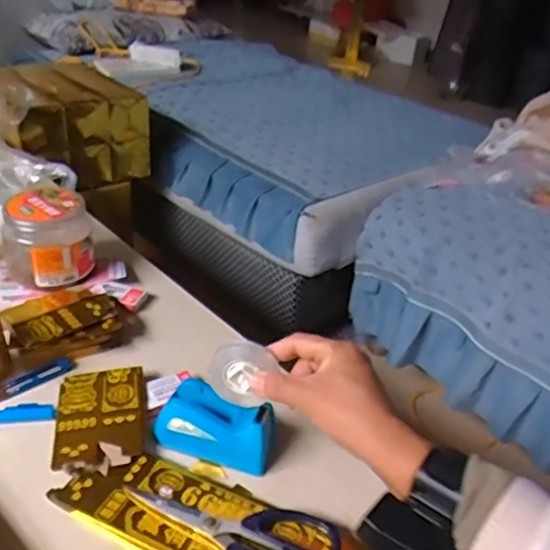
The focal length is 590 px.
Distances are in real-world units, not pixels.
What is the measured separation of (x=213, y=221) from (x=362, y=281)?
14.94 inches

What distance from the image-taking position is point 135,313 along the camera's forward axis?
29.81 inches

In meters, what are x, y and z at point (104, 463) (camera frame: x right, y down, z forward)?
(-0.160, 0.177, 0.552)

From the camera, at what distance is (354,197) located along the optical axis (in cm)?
130.7

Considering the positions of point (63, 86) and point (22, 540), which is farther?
point (63, 86)

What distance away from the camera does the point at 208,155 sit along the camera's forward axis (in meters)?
1.450

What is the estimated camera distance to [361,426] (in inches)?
17.09

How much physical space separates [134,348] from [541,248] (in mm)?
790

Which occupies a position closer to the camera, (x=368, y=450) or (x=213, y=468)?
(x=368, y=450)

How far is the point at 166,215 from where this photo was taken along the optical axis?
1591mm

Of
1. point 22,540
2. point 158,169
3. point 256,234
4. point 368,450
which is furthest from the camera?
point 158,169

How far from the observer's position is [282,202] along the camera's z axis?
127.1 centimetres

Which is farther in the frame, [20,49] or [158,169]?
[20,49]

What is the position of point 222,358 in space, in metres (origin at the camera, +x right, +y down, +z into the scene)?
(-0.045, 0.071, 0.504)

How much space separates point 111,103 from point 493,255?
87.4 centimetres

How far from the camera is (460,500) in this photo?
0.391m

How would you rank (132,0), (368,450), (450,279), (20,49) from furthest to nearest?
(132,0)
(20,49)
(450,279)
(368,450)

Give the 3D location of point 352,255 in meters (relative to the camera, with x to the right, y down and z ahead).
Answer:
(0.173, -0.044, 1.321)

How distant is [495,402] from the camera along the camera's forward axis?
46.11 inches

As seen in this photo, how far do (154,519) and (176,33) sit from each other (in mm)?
2027

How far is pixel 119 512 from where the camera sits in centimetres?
51.1

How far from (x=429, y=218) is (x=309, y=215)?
0.244 metres

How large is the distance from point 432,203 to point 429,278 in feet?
0.548
